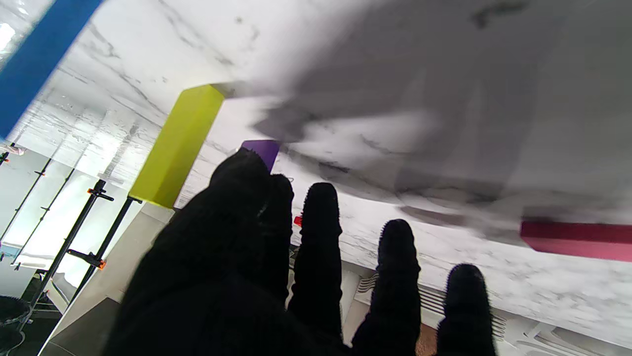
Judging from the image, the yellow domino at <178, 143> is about 1.7 in long.
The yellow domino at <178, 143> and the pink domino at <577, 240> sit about 5.4 in from each other.
